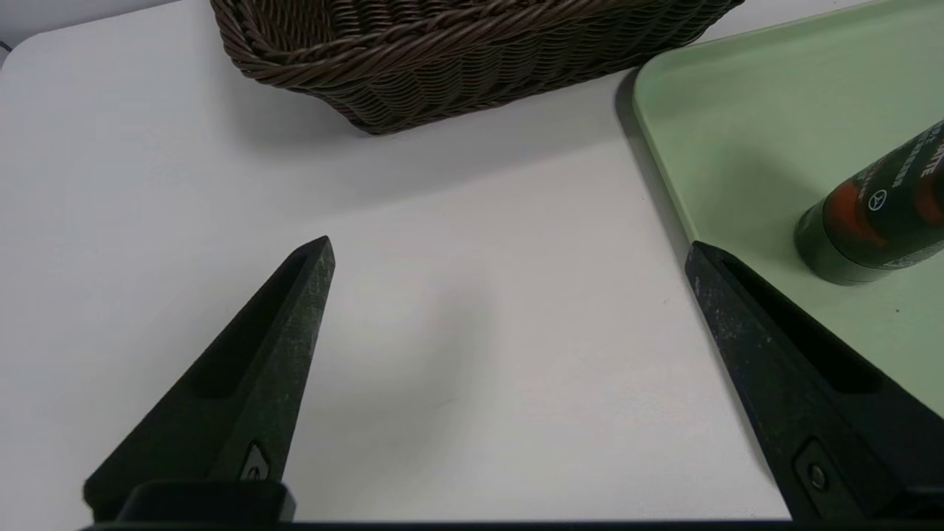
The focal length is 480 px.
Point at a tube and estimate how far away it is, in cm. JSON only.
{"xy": [877, 213], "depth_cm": 19.7}
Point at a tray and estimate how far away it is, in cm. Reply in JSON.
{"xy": [737, 111], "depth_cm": 28.7}
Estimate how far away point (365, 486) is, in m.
0.23
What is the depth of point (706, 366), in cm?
23.9
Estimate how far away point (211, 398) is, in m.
0.07
